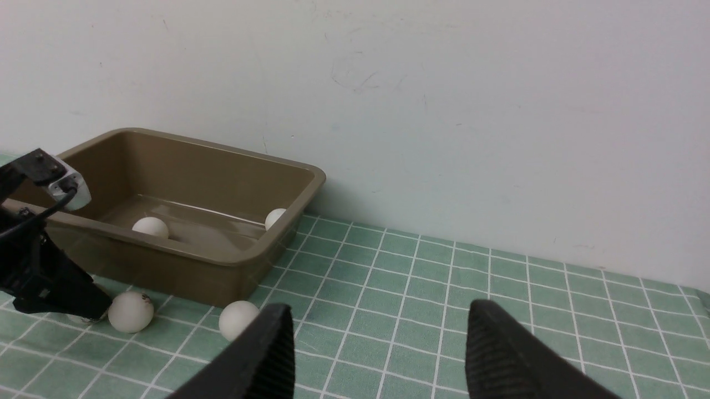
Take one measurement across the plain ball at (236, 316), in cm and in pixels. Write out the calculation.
Actual span ≈ 3.8 cm
Edge pixels: (221, 332), (250, 303)
Span in the image = √((250 - 221)² + (332 - 303)²) = 41 px
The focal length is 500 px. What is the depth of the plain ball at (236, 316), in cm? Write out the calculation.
Depth = focal length · actual span / span in the image = 500 · 3.8 / 41 = 46.3 cm
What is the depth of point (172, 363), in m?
0.47
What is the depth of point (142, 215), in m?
0.68
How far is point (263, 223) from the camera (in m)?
0.69
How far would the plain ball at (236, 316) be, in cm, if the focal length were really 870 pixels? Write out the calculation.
Depth = focal length · actual span / span in the image = 870 · 3.8 / 41 = 80.6 cm
